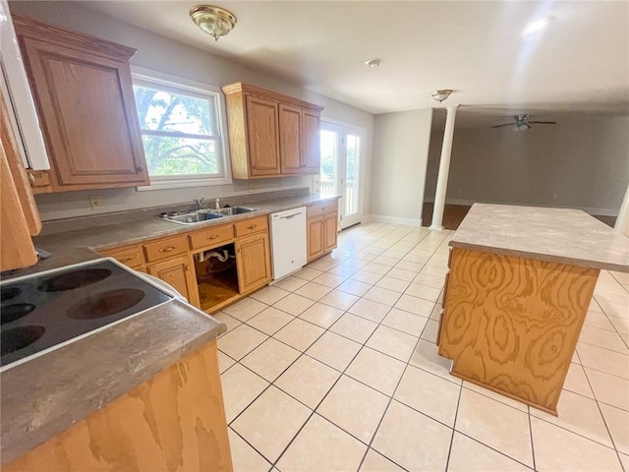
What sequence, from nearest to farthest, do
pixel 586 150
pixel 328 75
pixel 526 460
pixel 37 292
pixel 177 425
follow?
pixel 177 425 → pixel 37 292 → pixel 526 460 → pixel 328 75 → pixel 586 150

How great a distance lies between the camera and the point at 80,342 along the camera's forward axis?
71cm

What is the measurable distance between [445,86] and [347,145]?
1.88 metres

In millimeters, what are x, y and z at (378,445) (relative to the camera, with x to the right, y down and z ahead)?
(328, 1068, 1300)

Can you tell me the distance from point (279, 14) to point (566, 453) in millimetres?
3151

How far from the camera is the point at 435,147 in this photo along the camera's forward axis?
8.47m

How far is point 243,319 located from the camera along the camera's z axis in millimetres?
2340

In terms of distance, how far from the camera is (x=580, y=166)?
6.71m

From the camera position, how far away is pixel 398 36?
217 cm

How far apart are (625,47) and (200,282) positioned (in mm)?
4627

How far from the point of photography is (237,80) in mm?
2840

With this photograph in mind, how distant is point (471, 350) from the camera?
64.3 inches

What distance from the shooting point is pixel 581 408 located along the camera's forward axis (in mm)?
1491

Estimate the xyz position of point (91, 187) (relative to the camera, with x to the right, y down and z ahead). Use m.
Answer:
(-1.53, -0.33, 1.75)

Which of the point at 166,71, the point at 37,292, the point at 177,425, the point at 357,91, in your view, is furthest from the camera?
the point at 357,91

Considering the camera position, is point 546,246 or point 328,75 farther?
point 328,75

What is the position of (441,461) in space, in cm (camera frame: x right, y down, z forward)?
(61, 109, 123)

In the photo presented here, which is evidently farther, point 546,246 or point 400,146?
point 400,146

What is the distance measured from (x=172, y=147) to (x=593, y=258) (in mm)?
3150

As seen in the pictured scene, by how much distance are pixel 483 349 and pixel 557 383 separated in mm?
369

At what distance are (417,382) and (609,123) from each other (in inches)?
347

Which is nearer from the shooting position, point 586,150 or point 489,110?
point 489,110

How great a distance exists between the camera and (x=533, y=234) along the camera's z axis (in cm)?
165
